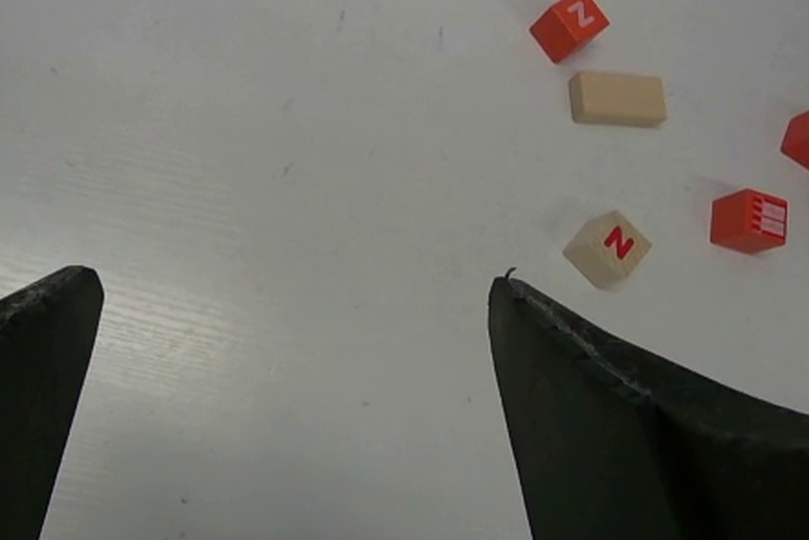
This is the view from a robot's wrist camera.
If the pale tan block at pixel 604,99 were stacked directly on top of the red cube at pixel 747,218, which way would the pale tan block at pixel 604,99 have to shift sideways in the image: left or right? -> Right
Is the pale tan block at pixel 604,99 inside a full-height crop that spans from the image's left edge to the gripper? -> No
If a marble started at the small red block at pixel 571,22 and rolled straight toward the right edge of the photo, would it cross the photo's centre line? -> No
With y measured upward from the image's bottom edge, which of the small red block at pixel 571,22 or the red cube at pixel 747,218 comes first when sorting by y descending? -> The small red block
